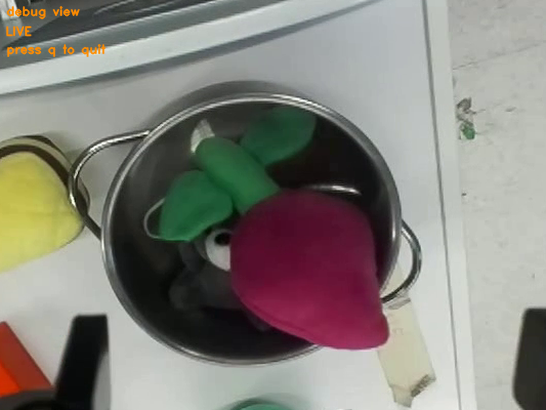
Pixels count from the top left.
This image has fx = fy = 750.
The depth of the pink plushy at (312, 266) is 295 mm.
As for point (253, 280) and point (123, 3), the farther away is point (123, 3).
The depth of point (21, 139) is 314 mm.
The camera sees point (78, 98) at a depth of 337 mm.
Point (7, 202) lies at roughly 300 mm from the camera.
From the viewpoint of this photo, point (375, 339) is 305 mm away.
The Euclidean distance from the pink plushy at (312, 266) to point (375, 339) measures 41 mm.
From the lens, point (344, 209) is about 315 mm away.
